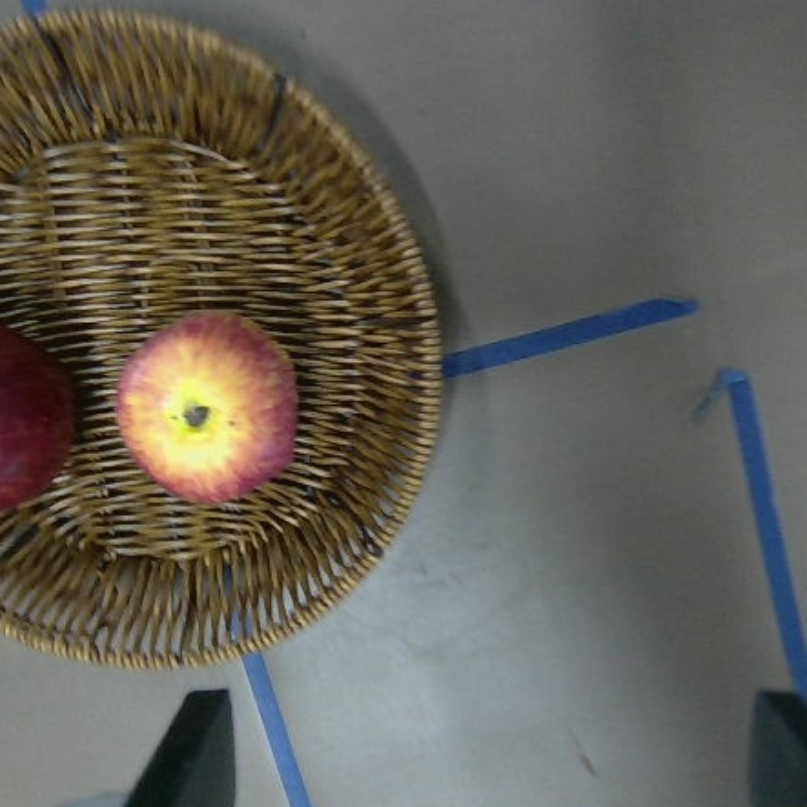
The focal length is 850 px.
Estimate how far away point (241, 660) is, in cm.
40.3
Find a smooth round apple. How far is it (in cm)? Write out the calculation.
Location: (206, 399)
Endpoints: (160, 331), (262, 484)
Span in the image = sqrt((262 - 160)**2 + (484 - 331)**2) = 184 px
Actual span ~ 6.7 cm
Depth = focal length * actual span / span in the image = 850 * 6.7 / 184 = 31.0 cm
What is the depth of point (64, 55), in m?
0.321
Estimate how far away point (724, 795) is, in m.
0.404
